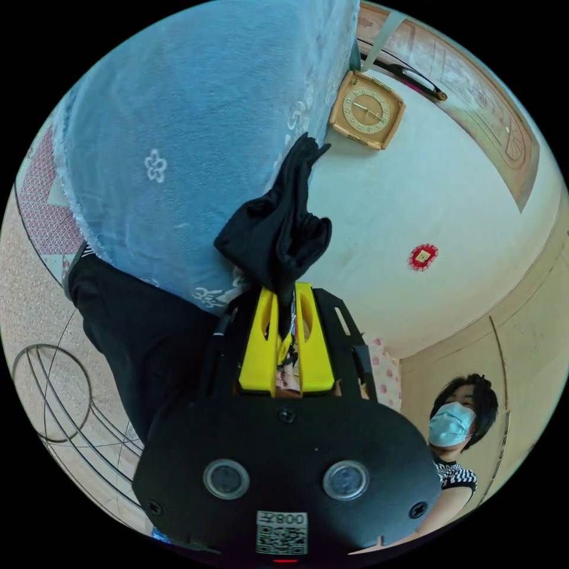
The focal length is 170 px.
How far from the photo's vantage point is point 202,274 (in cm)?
21.9

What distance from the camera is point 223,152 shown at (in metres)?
0.105

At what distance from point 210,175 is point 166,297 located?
293 mm

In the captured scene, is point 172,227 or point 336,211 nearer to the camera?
point 172,227

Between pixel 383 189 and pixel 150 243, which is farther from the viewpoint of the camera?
pixel 383 189

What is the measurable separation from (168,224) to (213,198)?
61mm

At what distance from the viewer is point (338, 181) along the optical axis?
124.4 centimetres

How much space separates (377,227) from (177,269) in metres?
1.759

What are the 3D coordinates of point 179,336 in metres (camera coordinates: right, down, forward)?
(-0.198, 0.088, 0.261)

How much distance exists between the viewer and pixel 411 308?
7.320 feet

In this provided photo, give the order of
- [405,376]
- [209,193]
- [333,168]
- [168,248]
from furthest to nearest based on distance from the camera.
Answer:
[405,376] → [333,168] → [168,248] → [209,193]

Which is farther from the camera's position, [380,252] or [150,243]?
[380,252]

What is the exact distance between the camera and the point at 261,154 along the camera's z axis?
0.142 meters

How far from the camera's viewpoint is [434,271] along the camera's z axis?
1.625 m

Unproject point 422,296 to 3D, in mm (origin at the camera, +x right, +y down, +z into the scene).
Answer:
(1991, 114, 1973)

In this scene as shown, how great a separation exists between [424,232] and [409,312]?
58.00 inches

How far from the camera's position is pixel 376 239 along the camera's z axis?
1586 millimetres

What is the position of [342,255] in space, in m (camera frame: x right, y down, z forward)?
(0.638, -0.384, 1.846)

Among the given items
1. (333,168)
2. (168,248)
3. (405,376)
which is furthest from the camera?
(405,376)

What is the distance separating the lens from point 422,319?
2.353m

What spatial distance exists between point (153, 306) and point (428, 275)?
8.383 ft

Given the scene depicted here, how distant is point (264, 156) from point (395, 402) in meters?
3.843

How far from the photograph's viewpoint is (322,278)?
2.199 metres
